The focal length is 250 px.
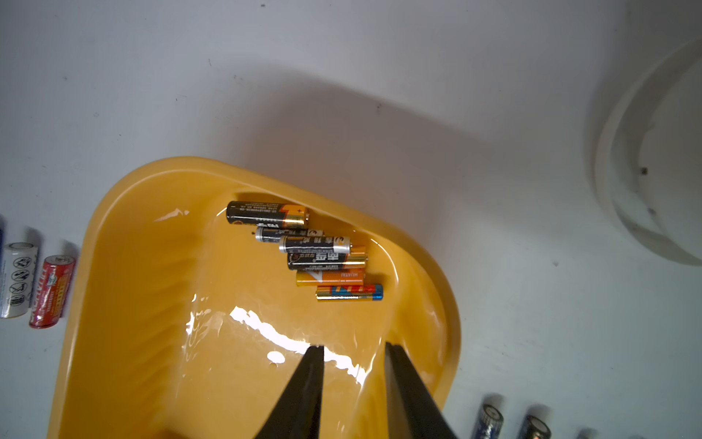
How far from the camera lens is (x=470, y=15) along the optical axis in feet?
0.477

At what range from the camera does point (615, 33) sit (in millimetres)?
143

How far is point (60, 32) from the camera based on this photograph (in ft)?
0.508

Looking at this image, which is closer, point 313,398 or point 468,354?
point 313,398

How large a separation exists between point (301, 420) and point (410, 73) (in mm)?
165

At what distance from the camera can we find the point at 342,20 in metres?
0.148

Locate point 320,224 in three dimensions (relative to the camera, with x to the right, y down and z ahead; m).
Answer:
(-0.018, 0.004, 0.153)

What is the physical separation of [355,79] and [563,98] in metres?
0.126

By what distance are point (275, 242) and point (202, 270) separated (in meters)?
0.054

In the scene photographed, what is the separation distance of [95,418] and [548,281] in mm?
273

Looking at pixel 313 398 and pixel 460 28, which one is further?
pixel 460 28

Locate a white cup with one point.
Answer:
(665,171)

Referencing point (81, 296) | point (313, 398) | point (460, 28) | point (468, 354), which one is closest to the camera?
point (313, 398)

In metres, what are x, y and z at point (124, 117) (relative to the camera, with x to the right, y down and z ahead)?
(-0.147, -0.061, 0.160)

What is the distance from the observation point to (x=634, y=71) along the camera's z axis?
0.474 ft

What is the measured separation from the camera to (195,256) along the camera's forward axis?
0.162 meters

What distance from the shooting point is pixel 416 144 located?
0.155m

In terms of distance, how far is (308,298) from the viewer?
166 mm
